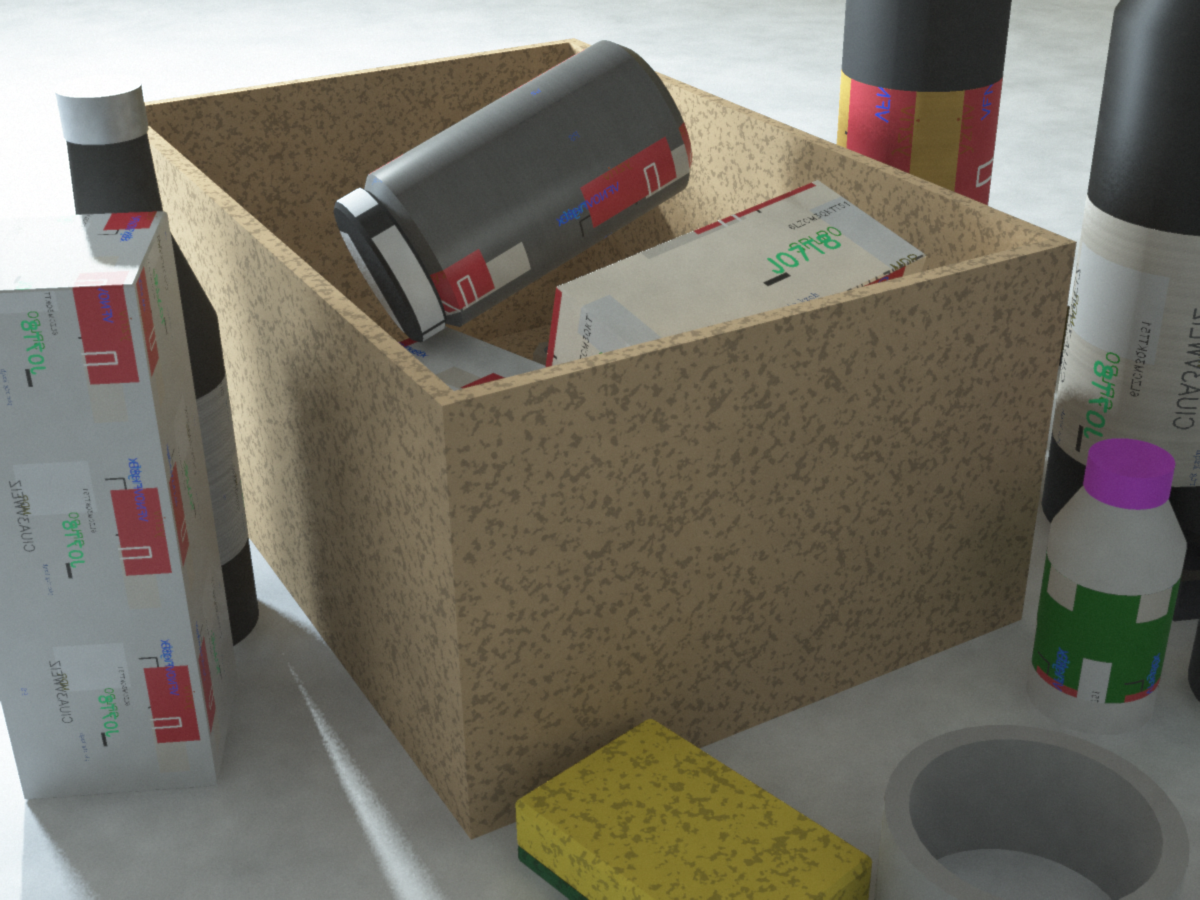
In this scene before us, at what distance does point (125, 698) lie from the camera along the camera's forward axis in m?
0.54

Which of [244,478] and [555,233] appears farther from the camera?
[244,478]

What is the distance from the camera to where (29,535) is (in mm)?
503

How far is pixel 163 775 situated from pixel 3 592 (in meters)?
0.09

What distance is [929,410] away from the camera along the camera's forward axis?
0.56 metres

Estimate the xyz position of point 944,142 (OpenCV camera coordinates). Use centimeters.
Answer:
(18.5, -16.5, 82.0)

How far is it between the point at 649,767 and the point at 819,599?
98 mm

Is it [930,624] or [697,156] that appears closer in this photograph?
[930,624]

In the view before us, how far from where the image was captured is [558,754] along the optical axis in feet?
1.77

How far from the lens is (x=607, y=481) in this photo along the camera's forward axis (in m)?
0.50

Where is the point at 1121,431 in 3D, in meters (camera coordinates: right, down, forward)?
(0.227, -0.008, 0.665)

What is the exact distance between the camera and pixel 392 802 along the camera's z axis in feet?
1.81

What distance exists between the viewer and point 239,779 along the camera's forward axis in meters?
0.56

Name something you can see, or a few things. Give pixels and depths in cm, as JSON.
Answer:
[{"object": "bottle", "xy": [1108, 593], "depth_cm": 55.2}]

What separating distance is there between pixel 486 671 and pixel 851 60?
1.522 ft

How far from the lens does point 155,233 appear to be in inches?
19.93

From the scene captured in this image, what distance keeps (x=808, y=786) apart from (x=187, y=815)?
0.736ft

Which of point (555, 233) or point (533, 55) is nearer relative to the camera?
point (555, 233)
